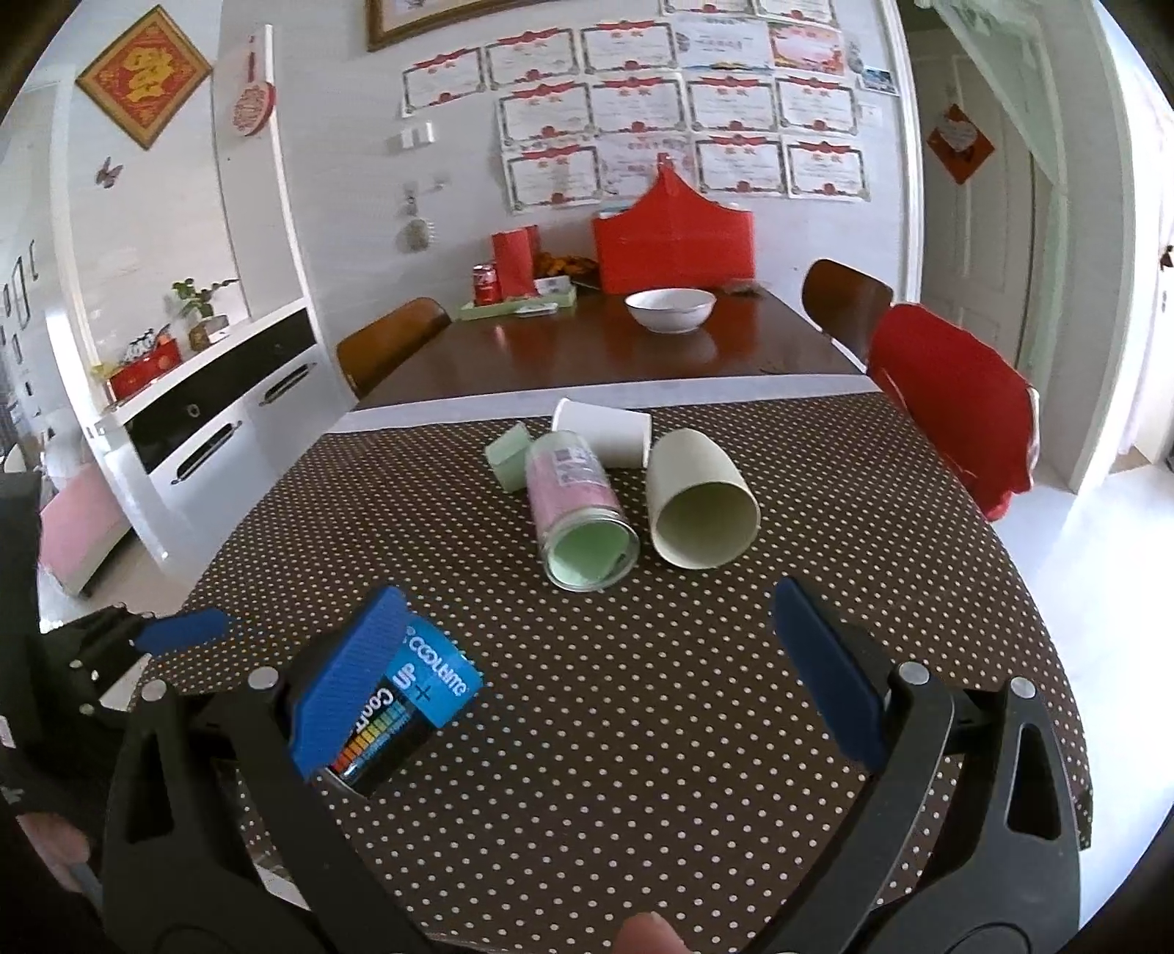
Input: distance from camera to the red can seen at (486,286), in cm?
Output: Looks like 116.8 centimeters.
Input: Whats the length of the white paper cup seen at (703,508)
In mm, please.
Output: Best guess, 112 millimeters.
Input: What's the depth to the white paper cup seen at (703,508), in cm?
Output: It's about 34.4 centimeters away.
